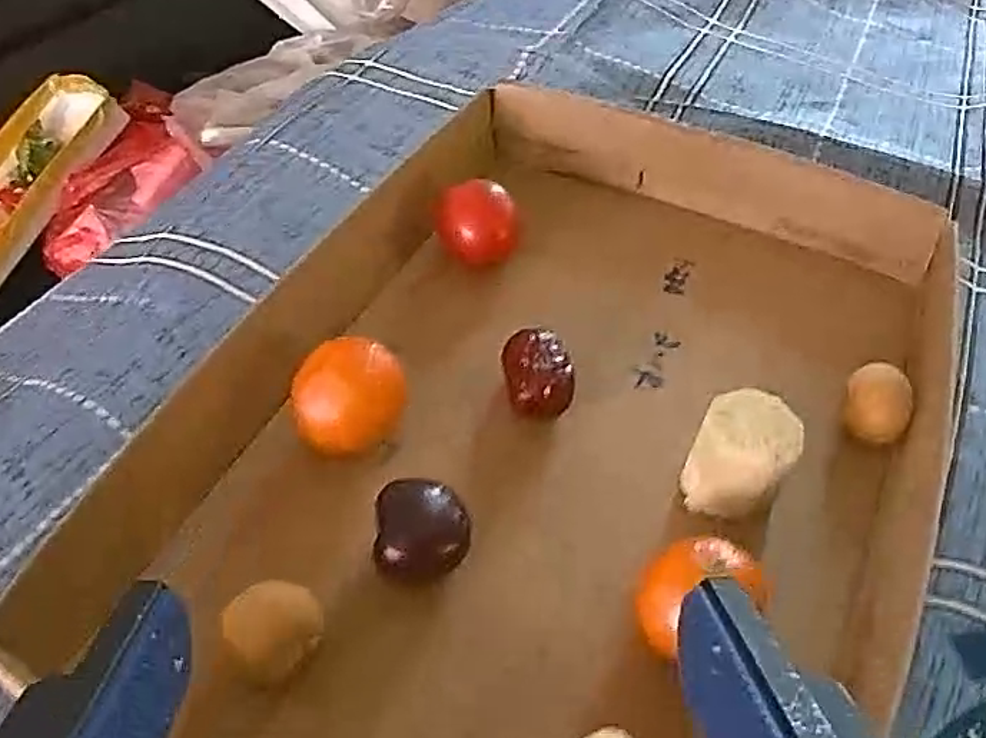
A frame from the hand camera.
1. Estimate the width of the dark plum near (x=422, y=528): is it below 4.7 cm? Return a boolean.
true
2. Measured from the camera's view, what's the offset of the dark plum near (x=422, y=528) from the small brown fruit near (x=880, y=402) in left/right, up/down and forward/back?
left by 14.7 cm / down by 3.1 cm / back by 2.5 cm
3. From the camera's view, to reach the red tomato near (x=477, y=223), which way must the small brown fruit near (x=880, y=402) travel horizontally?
left
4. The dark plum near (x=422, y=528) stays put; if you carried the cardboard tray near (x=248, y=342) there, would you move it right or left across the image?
right
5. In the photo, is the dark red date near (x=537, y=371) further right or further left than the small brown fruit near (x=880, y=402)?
left
